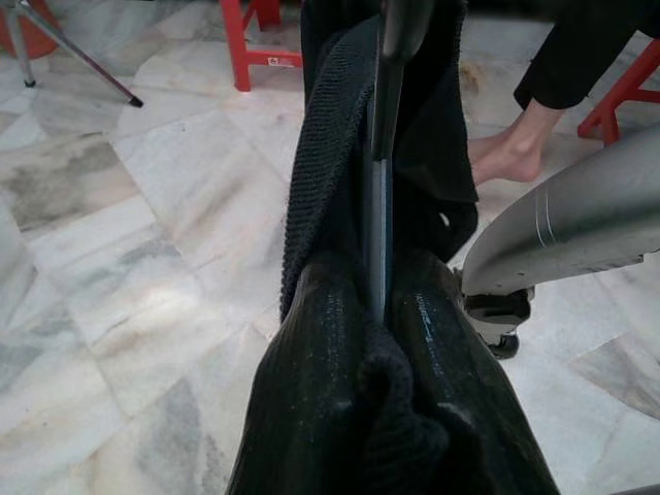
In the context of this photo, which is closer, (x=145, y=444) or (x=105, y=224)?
(x=145, y=444)

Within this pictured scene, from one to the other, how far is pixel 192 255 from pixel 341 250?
3.215 ft

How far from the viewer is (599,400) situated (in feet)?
2.692

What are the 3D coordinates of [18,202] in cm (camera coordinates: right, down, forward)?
(-86.5, -10.9, 111.9)

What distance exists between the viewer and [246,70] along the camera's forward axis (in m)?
1.221

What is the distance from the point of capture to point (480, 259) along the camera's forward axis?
45.2cm

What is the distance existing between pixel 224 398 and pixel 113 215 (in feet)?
1.880

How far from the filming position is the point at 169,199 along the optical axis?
1.089 m

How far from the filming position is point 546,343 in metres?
0.870

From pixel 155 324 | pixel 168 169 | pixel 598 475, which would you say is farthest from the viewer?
pixel 168 169

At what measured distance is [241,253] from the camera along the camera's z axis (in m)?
0.998

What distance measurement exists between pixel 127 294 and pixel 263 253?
0.329 metres

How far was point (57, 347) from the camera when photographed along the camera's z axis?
3.017 feet

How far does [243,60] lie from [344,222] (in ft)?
4.086

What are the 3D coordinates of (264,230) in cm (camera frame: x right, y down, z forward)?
(-17.8, -3.2, 102.4)

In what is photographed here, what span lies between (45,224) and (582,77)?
4.176 ft

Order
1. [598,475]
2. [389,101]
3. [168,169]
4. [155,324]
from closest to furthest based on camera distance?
[389,101] < [598,475] < [155,324] < [168,169]

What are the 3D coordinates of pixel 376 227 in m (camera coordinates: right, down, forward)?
(0.008, -0.003, 0.084)

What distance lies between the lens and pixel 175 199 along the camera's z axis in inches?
42.83

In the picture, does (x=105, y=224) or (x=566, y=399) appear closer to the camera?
(x=566, y=399)

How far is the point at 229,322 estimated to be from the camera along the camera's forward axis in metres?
0.917

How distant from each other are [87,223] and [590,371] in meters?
1.222

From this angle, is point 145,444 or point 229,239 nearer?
point 145,444
